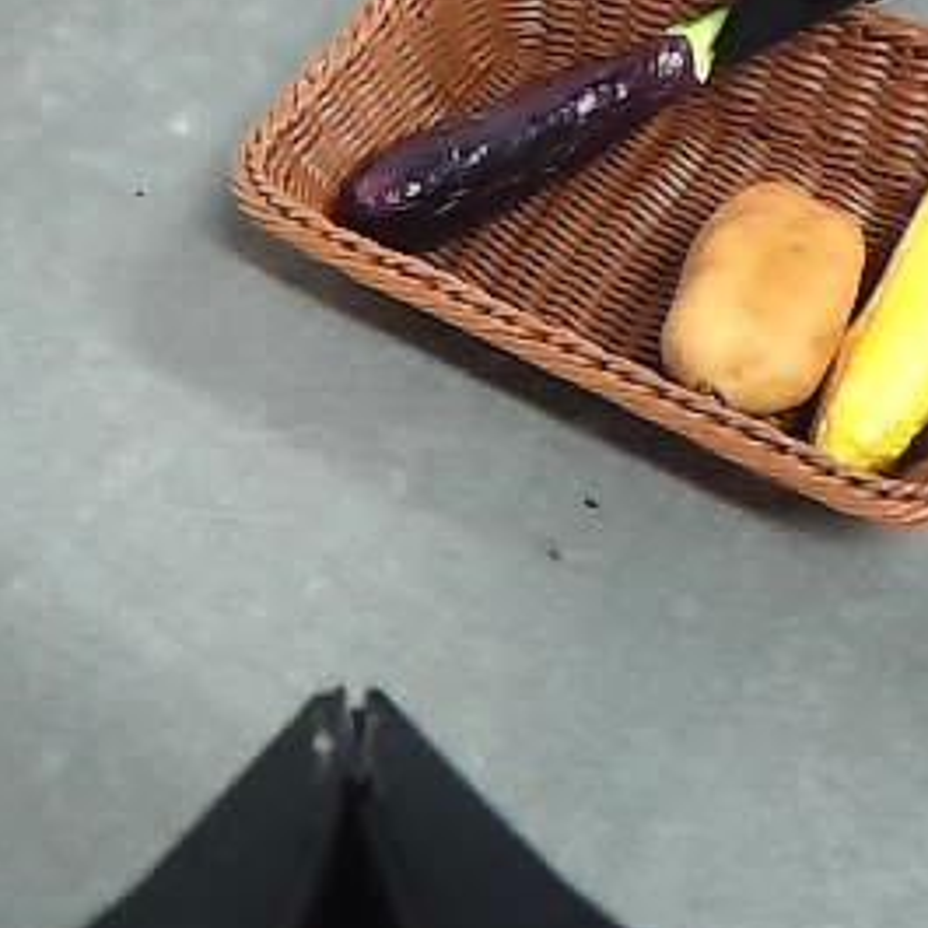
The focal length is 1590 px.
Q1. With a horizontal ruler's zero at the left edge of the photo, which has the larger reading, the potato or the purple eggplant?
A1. the potato

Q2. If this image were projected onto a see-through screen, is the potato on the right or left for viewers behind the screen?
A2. left

